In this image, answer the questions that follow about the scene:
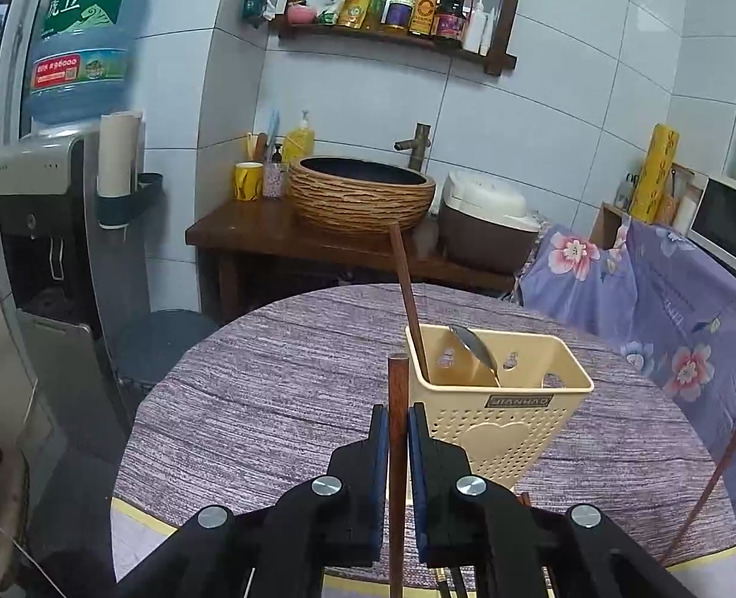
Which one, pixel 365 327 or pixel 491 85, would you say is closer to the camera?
pixel 365 327

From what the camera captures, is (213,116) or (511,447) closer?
(511,447)

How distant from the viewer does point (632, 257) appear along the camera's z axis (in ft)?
3.129

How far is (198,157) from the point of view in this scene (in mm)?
774

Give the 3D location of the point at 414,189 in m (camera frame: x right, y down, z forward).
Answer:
(0.102, -0.251, 0.811)

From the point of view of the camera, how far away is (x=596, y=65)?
36.05 inches

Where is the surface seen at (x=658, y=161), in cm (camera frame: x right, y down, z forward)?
(93.2, -47.4, 86.6)

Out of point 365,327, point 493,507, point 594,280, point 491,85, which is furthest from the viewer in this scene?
point 491,85

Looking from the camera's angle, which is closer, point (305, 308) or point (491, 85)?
point (305, 308)

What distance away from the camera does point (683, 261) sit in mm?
738

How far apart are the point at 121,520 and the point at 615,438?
1.864 ft

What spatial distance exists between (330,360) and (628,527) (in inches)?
16.25

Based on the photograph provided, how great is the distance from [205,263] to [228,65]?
1.737 feet

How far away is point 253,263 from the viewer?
3.160 ft

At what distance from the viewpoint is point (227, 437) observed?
0.330m

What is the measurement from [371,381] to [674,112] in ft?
4.923

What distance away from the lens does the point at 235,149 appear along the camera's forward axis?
985 mm

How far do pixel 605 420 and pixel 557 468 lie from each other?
5.46 inches

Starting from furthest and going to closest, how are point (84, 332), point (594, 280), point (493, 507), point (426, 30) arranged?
point (426, 30) > point (594, 280) > point (84, 332) > point (493, 507)

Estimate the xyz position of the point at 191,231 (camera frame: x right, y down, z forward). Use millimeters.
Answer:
(-412, -159, 780)

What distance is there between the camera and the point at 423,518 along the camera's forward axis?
0.068 metres

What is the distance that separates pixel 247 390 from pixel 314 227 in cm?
56.2

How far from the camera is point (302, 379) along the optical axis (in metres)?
0.421
